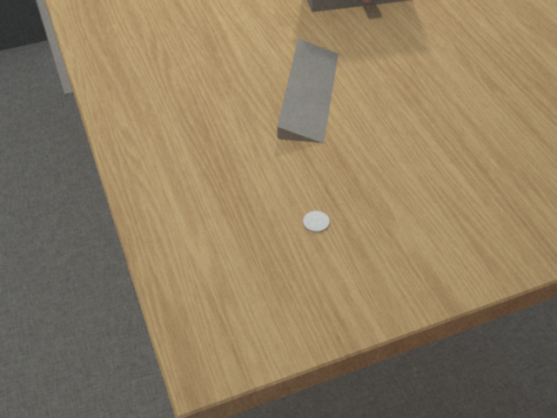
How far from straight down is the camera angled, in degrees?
42
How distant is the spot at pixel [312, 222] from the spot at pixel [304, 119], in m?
0.140
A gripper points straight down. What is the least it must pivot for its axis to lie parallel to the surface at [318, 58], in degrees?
71
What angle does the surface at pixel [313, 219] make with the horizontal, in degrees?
0
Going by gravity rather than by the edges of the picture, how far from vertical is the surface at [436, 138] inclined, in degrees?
90
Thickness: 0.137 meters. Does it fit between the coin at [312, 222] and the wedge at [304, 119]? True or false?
false
